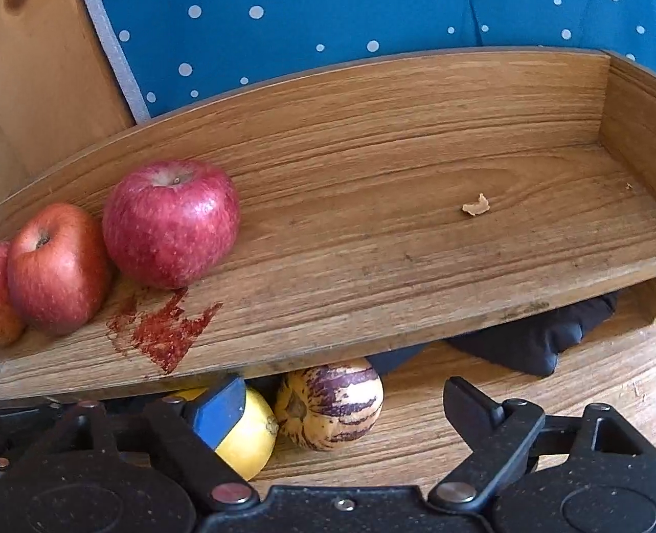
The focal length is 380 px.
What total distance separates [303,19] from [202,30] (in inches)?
1.98

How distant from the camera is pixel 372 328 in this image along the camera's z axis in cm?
15.0

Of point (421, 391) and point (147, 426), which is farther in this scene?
point (421, 391)

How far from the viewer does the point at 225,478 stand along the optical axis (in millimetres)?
59

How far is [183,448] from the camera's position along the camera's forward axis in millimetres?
69

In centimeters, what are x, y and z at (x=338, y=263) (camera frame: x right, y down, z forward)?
(0.5, -0.1, 17.7)

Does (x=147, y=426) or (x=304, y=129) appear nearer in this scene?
(x=147, y=426)

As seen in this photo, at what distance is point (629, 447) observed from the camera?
6.3 centimetres

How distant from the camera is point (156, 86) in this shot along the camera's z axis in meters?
0.177

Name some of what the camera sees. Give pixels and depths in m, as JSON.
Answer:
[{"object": "dark cloth", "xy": [519, 342], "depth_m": 0.182}, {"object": "small dry scrap", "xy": [476, 205], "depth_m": 0.183}, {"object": "wood-grain worktop", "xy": [570, 399], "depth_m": 0.168}, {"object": "darkest apple", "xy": [170, 222], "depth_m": 0.153}, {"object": "striped cream-and-purple fruit", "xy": [330, 406], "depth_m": 0.153}, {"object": "wooden shelf", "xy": [391, 225], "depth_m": 0.187}]

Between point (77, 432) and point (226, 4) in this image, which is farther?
point (226, 4)

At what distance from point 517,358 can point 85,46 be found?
291 millimetres

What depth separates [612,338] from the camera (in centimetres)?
18.4

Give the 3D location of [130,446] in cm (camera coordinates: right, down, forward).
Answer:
(-5.0, 4.4, 7.9)

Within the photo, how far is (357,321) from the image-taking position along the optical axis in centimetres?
15.4

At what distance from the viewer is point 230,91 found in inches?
7.13

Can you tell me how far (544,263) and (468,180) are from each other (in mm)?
68

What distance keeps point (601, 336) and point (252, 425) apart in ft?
0.670
